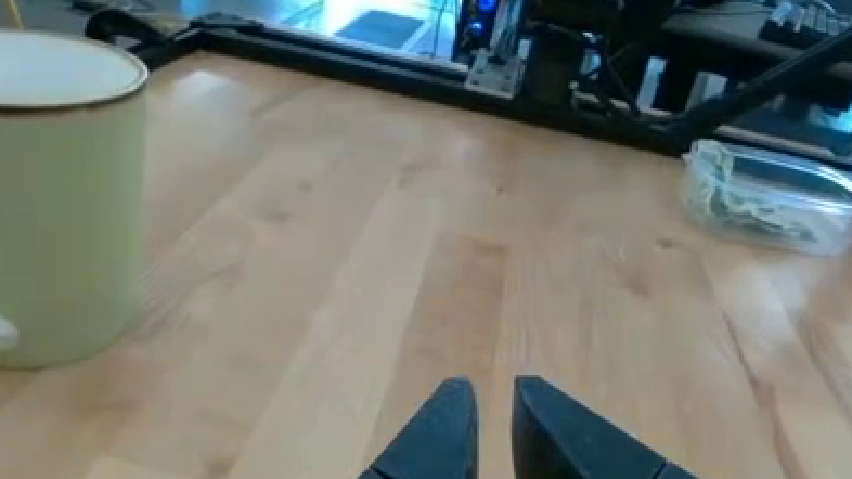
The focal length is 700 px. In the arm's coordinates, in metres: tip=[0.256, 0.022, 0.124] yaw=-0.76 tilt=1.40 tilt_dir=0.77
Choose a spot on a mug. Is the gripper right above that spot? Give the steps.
Mug: at (7, 107)
Spot straight below the gripper: below the image
Offset right in the image ≈ -0.149 m
Offset up in the image ≈ 0.147 m
Image right, in the arm's axes = (cos(yaw), sin(yaw)) = (cos(-0.76), sin(-0.76)) = (0.725, -0.689)
Image up, in the arm's axes = (-sin(yaw), cos(yaw)) = (0.689, 0.725)
Move = offset right × image right + offset up × image up = -0.149 × (0.725, -0.689) + 0.147 × (0.689, 0.725) = (-0.007, 0.209) m
New position = tip + move = (0.256, 0.022) + (-0.007, 0.209) = (0.249, 0.231) m
Distance to move = √((-0.007)² + 0.209²) = 0.209 m
Lined up (within 0.02 m)? 0.209 ≥ 0.02, so no
